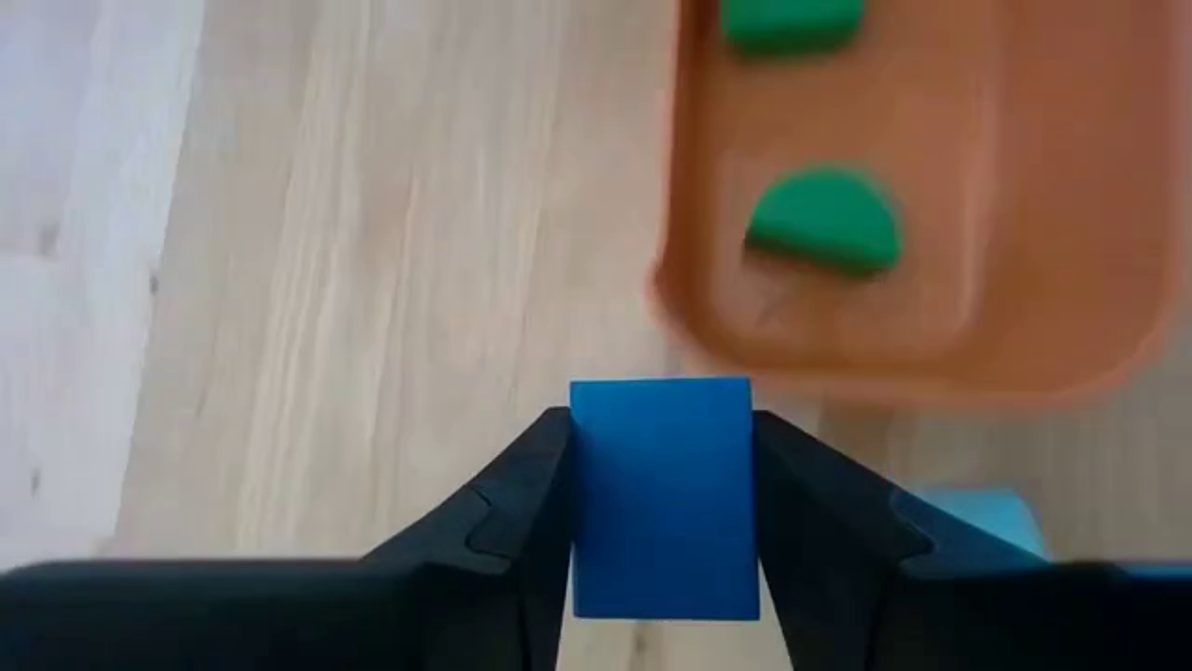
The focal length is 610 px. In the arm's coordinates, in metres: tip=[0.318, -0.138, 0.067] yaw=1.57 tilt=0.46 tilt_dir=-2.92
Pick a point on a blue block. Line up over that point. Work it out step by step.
Blue block: at (663, 429)
Where the gripper would land: (656, 446)
Gap right in the image ≈ 0.001 m
Gap up in the image ≈ 0.004 m
Image right, in the arm's axes = (cos(yaw), sin(yaw)) = (cos(1.57), sin(1.57)) = (0.001, 1.000)
Image up, in the arm's axes = (-sin(yaw), cos(yaw)) = (-1.000, 0.001)
Move = gap right × image right + gap up × image up = 0.001 × (0.001, 1.000) + 0.004 × (-1.000, 0.001) = (-0.004, 0.001) m
New position = tip + move = (0.318, -0.138) + (-0.004, 0.001) = (0.314, -0.137) m
Distance to move = √((-0.004)² + 0.001²) = 0.004 m
Lined up before moving (within 0.02 m)? 0.004 < 0.02, so yes
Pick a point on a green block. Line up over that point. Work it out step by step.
Green block: at (826, 220)
Where the gripper would land: (656, 446)
Gap right in the image ≈ 0.044 m
Gap up in the image ≈ 0.055 m
Image right, in the arm's axes = (cos(yaw), sin(yaw)) = (cos(1.57), sin(1.57)) = (0.001, 1.000)
Image up, in the arm's axes = (-sin(yaw), cos(yaw)) = (-1.000, 0.001)
Move = gap right × image right + gap up × image up = 0.044 × (0.001, 1.000) + 0.055 × (-1.000, 0.001) = (-0.055, 0.044) m
New position = tip + move = (0.318, -0.138) + (-0.055, 0.044) = (0.263, -0.094) m
Distance to move = √((-0.055)² + 0.044²) = 0.070 m
Lined up before moving (within 0.02 m)? 0.070 ≥ 0.02, so no
